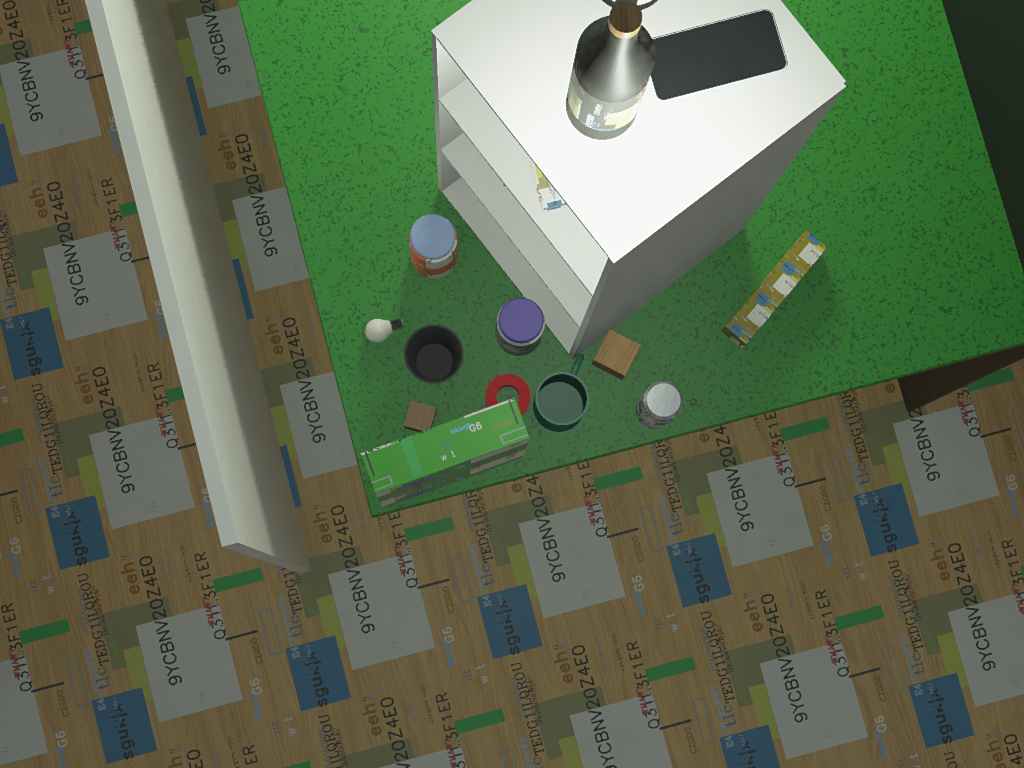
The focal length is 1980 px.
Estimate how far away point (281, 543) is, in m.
3.091
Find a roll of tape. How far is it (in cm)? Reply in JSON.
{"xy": [512, 383], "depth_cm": 277.2}
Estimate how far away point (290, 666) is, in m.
3.602
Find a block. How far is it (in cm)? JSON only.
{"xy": [419, 417], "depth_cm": 274.6}
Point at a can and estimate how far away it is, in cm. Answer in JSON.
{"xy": [659, 404], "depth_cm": 265.8}
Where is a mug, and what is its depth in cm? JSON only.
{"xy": [561, 399], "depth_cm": 278.6}
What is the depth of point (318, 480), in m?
3.644
